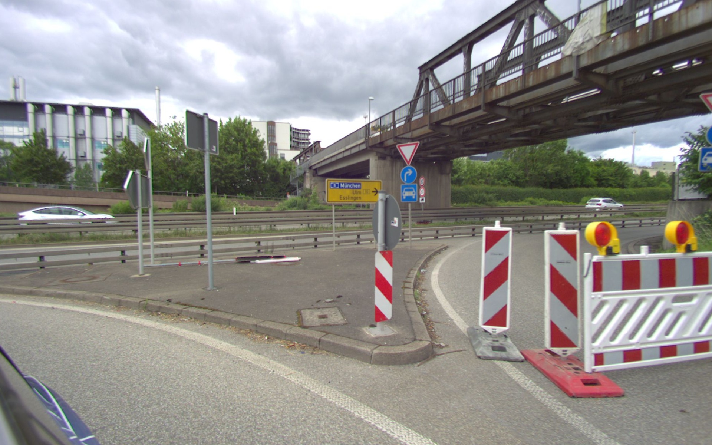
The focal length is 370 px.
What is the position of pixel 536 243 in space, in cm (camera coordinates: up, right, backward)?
(-90, 767, -1525)

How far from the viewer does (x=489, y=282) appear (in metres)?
7.61

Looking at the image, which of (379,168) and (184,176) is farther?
(184,176)

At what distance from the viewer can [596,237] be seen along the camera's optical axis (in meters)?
17.6

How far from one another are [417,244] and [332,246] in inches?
126

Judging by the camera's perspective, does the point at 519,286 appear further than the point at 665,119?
No

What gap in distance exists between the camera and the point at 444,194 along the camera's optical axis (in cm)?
3570

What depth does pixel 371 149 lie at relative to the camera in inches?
1271

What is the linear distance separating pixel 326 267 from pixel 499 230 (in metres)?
5.19

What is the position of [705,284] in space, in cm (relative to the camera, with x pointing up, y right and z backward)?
(-53, 305, -319)

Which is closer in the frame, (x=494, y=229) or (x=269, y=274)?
(x=494, y=229)

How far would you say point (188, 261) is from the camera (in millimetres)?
10291

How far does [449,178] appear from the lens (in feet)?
118

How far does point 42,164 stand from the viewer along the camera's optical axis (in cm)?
4022

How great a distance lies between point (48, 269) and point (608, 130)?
2532 centimetres

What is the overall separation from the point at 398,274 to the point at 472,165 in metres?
72.1

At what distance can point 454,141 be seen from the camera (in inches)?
964

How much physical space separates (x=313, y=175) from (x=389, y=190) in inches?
2043

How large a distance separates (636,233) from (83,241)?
1025 inches

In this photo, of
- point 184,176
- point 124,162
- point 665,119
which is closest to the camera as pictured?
point 665,119

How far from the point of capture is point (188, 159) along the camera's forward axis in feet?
190

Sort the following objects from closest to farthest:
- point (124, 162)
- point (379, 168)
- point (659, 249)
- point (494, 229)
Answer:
1. point (494, 229)
2. point (659, 249)
3. point (379, 168)
4. point (124, 162)

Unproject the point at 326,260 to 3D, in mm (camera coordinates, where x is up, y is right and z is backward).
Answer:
(-1000, -618, -9722)
